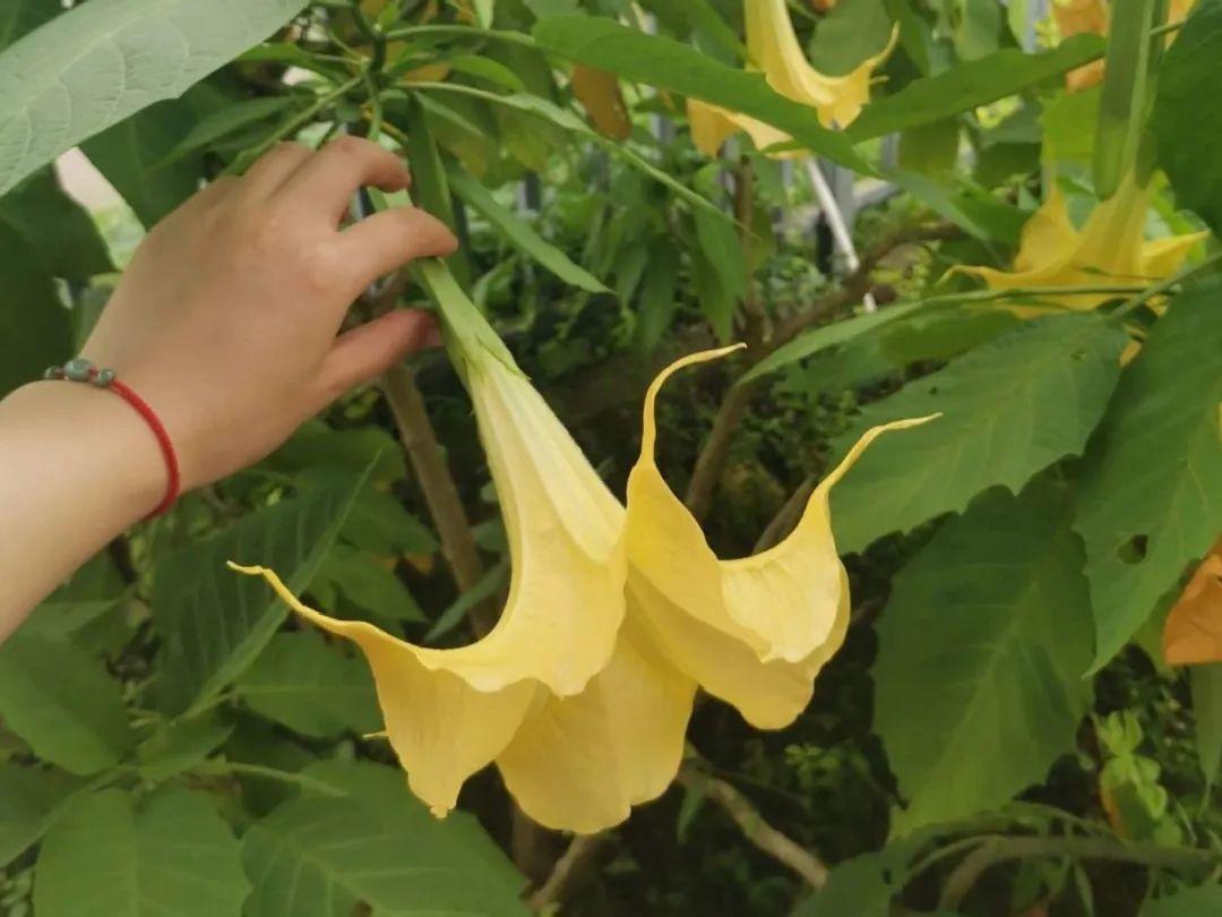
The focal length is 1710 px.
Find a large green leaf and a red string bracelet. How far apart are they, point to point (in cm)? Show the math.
Large green leaf: at (982, 656), depth ~ 70.8 cm
Red string bracelet: at (137, 405), depth ~ 58.0 cm
Offset across the image ~ 33.0 cm
Depth offset = 70.8 - 58.0 = 12.8 cm
Straight-line distance = sqrt(offset across the image**2 + depth offset**2) = sqrt(33.0**2 + 12.8**2) = 35.4 cm
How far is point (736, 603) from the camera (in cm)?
47.5
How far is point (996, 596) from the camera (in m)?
0.71
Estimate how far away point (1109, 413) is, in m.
0.66
